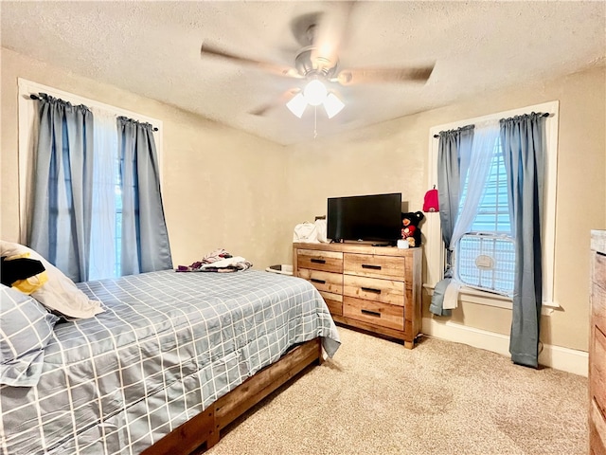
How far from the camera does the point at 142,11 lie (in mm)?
1604

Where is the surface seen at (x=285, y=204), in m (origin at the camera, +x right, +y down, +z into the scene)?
(-0.29, -0.38, 4.32)

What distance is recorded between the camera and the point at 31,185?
6.88 ft

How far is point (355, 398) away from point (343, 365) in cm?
45

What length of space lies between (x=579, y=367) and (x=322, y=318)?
7.07 feet

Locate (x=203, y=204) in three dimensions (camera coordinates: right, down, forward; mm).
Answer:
(-1224, -284, 3246)

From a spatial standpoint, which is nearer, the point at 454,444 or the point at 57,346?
the point at 57,346

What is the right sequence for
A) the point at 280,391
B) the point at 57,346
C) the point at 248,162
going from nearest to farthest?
the point at 57,346, the point at 280,391, the point at 248,162

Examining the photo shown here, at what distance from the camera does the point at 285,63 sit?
204 cm

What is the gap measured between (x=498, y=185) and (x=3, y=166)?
13.8ft

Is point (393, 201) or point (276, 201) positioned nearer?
point (393, 201)

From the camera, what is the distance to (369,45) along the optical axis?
1.85 m

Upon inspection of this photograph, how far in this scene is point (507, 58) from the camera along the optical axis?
79.1 inches

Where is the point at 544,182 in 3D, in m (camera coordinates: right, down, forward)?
(2.13, -0.40, 2.33)

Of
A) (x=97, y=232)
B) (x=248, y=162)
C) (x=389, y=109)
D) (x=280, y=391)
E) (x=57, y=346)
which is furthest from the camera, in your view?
(x=248, y=162)

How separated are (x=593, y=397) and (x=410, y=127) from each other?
9.26 ft

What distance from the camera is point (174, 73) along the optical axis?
2277 mm

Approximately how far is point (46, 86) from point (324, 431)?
129 inches

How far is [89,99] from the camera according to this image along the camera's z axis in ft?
7.77

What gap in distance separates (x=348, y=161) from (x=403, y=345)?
2.31m

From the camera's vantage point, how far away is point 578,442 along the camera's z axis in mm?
1497

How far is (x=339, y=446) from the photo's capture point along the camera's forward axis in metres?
1.46

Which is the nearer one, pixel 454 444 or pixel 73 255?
pixel 454 444
